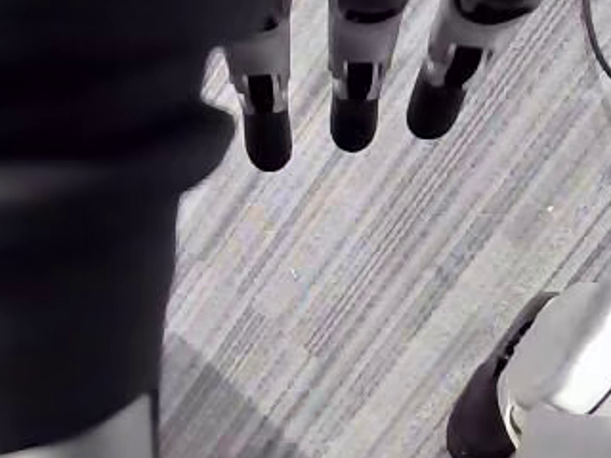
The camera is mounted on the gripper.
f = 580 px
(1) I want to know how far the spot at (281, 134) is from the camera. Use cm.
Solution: Around 18.0 centimetres
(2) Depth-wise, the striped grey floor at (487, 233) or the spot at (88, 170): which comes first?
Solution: The spot at (88, 170)
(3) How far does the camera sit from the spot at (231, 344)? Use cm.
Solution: Around 70.9 centimetres
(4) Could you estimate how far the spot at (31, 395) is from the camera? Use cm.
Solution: Around 6.0 centimetres
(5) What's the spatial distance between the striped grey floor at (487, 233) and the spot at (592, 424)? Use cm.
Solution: Around 43.7 centimetres
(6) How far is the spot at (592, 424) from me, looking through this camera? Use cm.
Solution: Around 21.5 centimetres
